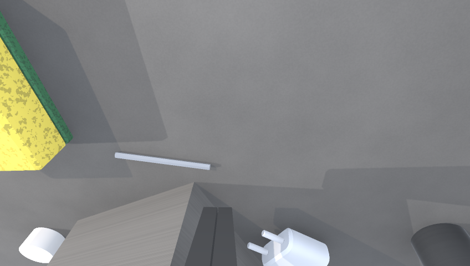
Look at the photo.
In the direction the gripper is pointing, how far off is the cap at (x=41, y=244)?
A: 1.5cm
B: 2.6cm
B
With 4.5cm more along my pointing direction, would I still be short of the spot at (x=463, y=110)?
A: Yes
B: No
B
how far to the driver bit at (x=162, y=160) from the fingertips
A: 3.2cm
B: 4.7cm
B
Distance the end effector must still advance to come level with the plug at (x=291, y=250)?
1.0cm.
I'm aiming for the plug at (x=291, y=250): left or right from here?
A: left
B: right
B
